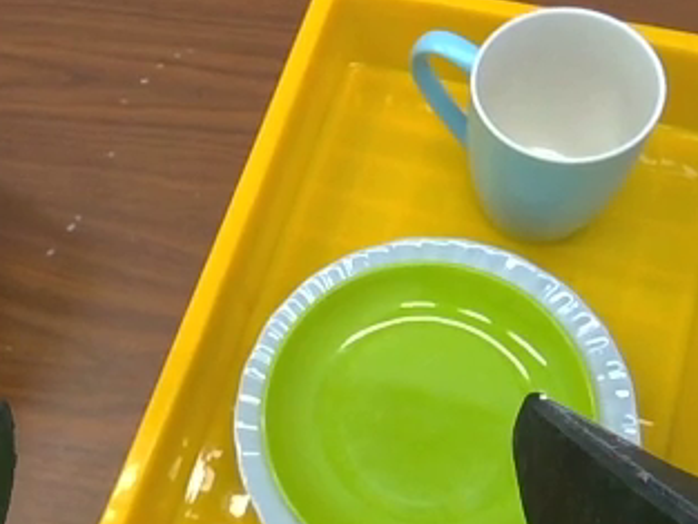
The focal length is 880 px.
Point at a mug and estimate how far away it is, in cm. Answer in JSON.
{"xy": [567, 81], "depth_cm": 41.4}
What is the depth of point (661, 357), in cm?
43.3
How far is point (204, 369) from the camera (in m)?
0.421
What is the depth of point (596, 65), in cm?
40.4
